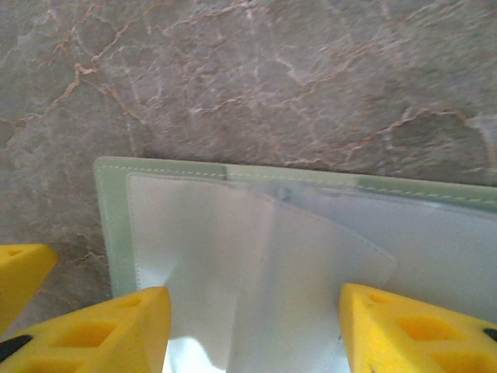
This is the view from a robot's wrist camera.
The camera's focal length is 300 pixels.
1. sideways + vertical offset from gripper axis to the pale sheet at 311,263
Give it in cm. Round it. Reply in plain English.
The planar move that aligns the end effector with the pale sheet at 311,263 is 2 centimetres to the right and 1 centimetre up.
